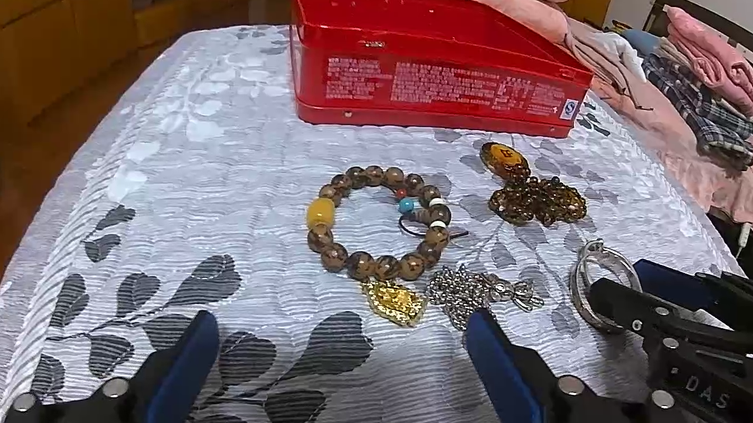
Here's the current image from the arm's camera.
deeper of the gold pendant at (393, 302) and the wooden cabinet at (67, 3)	The wooden cabinet
the gold pendant at (393, 302) distance from the open red tin box at (437, 79)	15.9cm
lens-to-open red tin box at (437, 79) distance	22.7cm
